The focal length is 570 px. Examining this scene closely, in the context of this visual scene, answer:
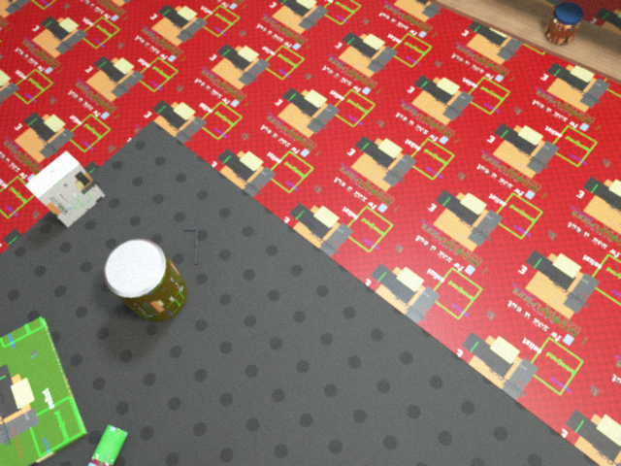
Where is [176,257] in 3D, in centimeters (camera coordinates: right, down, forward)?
(-18.6, 3.4, 79.7)

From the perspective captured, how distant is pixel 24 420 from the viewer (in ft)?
2.32

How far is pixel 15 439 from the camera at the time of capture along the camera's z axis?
2.291 ft

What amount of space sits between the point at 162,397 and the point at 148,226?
0.794 feet

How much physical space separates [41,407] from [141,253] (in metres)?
0.23

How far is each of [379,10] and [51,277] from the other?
1.40 metres

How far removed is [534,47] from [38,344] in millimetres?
1574

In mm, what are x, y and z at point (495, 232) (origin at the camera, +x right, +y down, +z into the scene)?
(474, -1, 1474)

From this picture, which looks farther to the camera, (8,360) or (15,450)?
(8,360)

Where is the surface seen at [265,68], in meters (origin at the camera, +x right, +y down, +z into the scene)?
(-0.137, -0.499, 1.744)

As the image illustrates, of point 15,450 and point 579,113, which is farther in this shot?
point 579,113

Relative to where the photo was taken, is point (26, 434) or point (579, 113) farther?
point (579, 113)

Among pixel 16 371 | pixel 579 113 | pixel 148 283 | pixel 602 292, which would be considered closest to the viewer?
pixel 148 283

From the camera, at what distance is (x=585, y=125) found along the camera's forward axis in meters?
1.59

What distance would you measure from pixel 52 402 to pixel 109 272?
0.620 ft

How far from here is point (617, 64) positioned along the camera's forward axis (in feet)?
5.43

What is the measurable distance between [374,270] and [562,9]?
93.3cm

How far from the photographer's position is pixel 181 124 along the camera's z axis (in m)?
1.67

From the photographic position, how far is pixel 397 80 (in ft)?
5.57

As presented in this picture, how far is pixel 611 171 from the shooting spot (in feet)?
5.01

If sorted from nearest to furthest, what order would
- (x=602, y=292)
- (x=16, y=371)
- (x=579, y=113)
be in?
1. (x=16, y=371)
2. (x=602, y=292)
3. (x=579, y=113)

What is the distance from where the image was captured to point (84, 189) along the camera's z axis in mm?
804

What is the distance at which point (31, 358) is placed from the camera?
2.426ft
